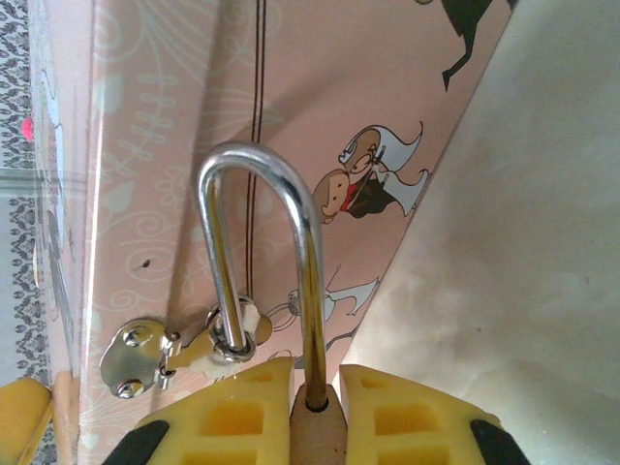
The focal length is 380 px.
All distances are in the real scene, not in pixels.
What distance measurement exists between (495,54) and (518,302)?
6.1cm

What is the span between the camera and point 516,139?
0.09 metres

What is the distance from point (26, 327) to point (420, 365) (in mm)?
763

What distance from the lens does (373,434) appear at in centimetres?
6.0

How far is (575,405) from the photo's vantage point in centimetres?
8.2

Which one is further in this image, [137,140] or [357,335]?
[357,335]

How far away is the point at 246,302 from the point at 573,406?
0.08 meters

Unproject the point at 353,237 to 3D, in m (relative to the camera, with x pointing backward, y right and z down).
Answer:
(-0.103, 0.012, 0.000)

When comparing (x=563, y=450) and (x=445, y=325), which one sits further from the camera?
(x=445, y=325)

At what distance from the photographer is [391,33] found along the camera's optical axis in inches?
2.94

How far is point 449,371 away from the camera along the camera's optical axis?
0.350ft

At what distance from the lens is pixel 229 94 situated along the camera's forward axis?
0.07 metres

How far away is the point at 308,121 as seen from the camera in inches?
3.04

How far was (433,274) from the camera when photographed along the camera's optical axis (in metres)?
0.11

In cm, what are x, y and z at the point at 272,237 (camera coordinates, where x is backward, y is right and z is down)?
(-9.2, -0.9, 0.0)

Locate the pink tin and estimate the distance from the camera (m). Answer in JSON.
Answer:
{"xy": [174, 116], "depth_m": 0.063}

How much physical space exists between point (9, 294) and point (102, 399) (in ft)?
2.44

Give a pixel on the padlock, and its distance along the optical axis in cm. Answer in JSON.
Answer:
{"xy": [306, 241], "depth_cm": 6.8}

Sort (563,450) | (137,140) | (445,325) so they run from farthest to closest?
(445,325), (563,450), (137,140)
